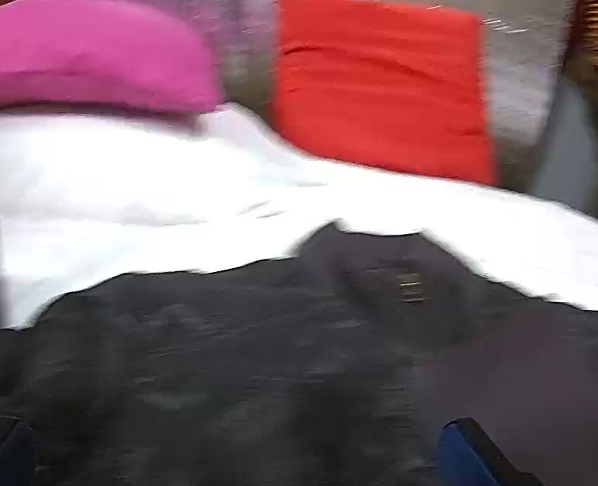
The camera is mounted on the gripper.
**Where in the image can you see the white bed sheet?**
159,187

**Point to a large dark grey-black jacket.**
236,372

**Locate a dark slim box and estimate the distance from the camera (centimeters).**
No dark slim box in this image.

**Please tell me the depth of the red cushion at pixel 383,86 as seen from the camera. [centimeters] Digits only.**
78.5

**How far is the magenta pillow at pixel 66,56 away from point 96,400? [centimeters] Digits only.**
40.8

